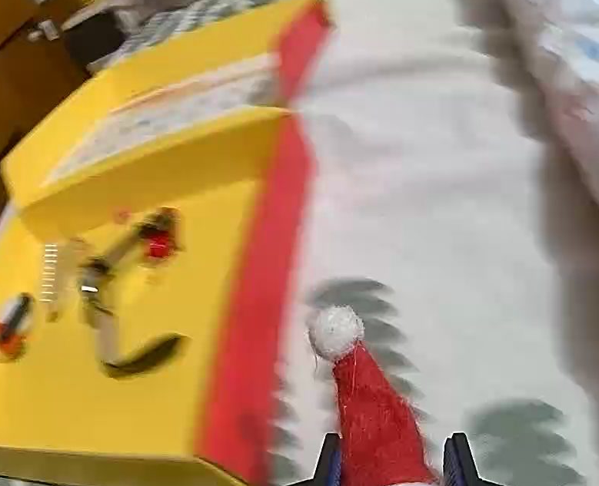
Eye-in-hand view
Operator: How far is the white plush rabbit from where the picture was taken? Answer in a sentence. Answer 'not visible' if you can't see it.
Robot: not visible
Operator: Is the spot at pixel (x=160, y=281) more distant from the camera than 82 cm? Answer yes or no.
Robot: No.
